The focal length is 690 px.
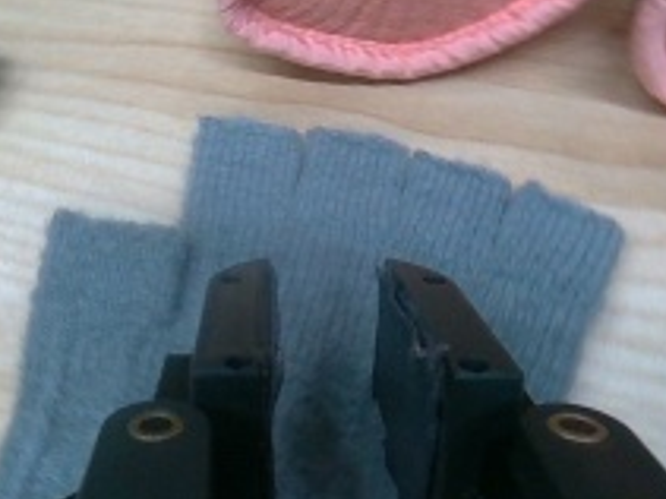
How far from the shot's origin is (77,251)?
5.77 inches

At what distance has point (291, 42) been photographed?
0.168 meters

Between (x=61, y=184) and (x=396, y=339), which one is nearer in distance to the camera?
(x=396, y=339)

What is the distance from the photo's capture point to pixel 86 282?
14.3 centimetres

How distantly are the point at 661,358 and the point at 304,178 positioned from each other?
83 mm

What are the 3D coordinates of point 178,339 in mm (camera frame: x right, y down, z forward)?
(-30, 17, 128)

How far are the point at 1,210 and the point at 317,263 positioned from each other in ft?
0.262

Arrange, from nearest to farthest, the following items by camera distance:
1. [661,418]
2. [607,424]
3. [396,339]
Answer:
[607,424] → [396,339] → [661,418]

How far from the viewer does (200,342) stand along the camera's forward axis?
81 mm

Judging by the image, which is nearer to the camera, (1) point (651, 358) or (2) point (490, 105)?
(1) point (651, 358)

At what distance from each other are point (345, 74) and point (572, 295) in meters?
0.080

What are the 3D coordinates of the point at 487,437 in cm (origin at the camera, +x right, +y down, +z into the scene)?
(1.7, 2.1, 7.7)

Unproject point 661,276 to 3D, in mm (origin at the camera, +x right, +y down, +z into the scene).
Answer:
(69, 6, 154)

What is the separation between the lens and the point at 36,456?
128 mm

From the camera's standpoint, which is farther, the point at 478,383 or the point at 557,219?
the point at 557,219

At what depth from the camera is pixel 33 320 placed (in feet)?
0.468

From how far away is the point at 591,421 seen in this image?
0.241ft

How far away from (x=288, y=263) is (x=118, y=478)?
0.273ft

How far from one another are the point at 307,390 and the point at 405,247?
3.9 centimetres

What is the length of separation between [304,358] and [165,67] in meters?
0.098

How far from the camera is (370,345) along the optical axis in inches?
5.02

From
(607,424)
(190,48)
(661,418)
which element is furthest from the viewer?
(190,48)

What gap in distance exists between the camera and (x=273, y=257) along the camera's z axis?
0.144 meters
